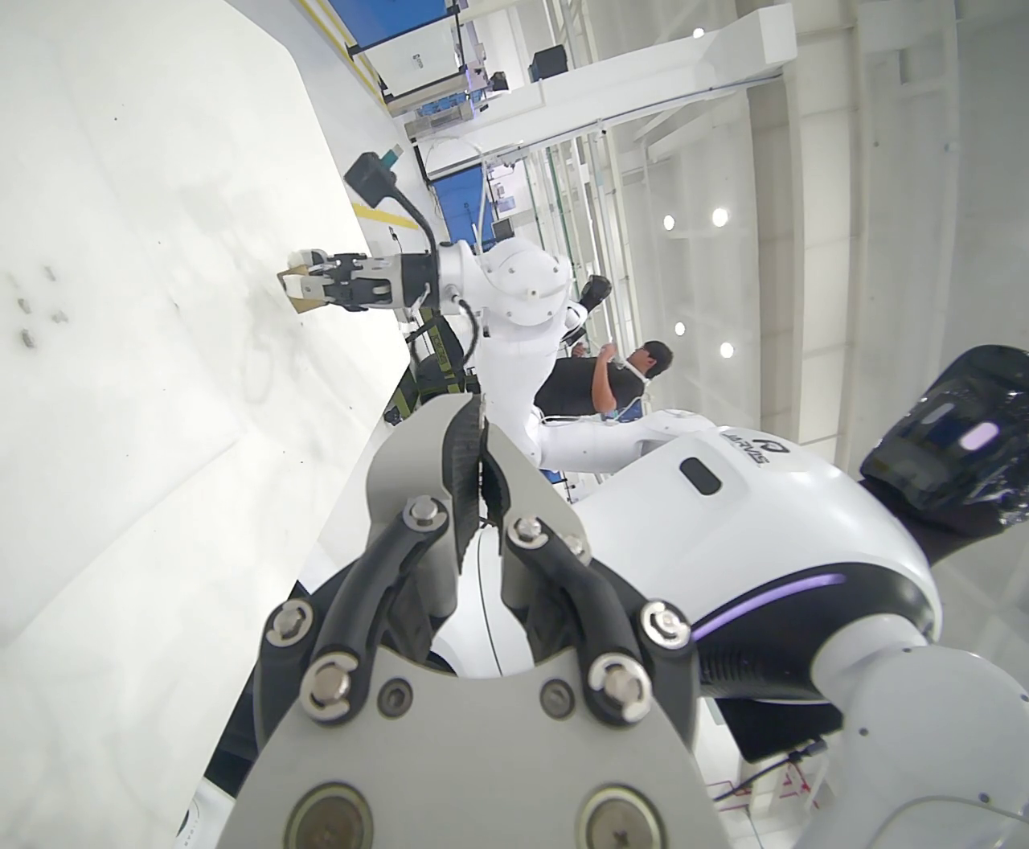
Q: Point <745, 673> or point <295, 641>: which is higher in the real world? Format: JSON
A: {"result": "point <745, 673>"}
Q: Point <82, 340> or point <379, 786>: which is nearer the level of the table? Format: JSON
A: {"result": "point <82, 340>"}
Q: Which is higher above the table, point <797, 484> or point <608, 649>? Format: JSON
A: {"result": "point <797, 484>"}
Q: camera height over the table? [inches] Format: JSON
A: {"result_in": 9.6}
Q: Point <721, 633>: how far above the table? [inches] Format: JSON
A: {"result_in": 14.0}
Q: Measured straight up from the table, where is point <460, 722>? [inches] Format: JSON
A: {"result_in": 8.8}
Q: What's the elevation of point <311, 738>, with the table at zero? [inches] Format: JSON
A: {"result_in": 7.9}
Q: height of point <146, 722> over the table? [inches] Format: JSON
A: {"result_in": 0.0}
